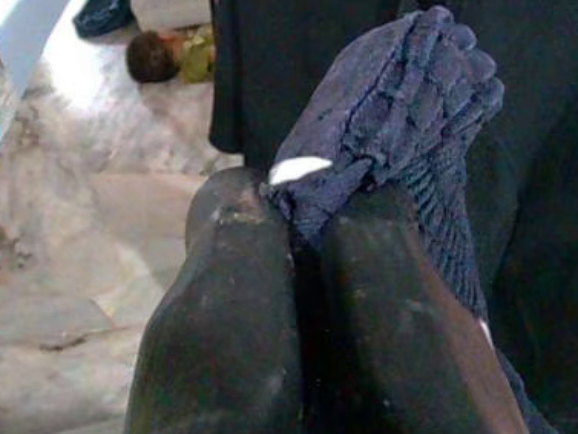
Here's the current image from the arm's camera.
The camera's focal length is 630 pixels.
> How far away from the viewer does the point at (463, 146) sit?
10.4 cm
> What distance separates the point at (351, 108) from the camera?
8.3 cm
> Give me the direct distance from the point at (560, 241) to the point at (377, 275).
54.2 cm
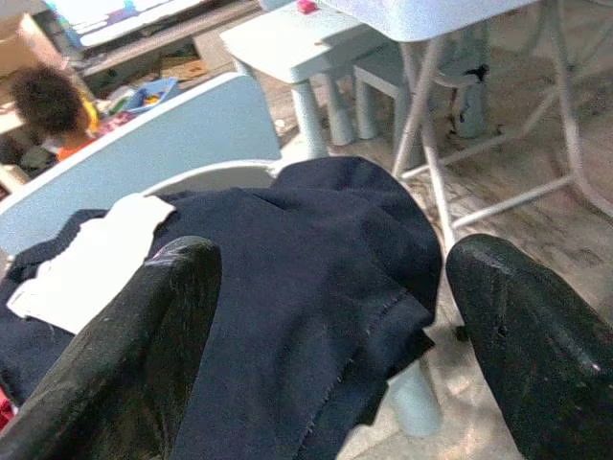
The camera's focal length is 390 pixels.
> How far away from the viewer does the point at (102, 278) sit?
28.4 cm
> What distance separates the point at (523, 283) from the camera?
7.2 cm
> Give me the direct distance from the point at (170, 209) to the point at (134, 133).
23.3 cm
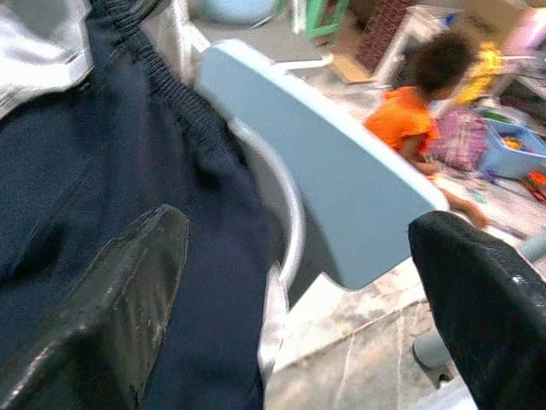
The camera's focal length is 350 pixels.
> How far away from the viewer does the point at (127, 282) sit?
6.5 cm
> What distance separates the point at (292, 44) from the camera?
104.1 cm
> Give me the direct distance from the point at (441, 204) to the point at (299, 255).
15.1 cm
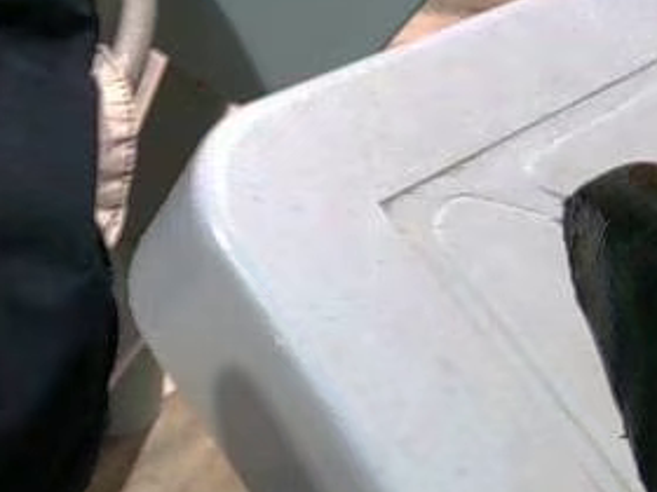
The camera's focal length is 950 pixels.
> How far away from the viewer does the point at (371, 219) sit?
14.9 cm
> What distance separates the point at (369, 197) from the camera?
15.1 cm
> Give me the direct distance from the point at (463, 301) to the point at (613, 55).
7.8 cm
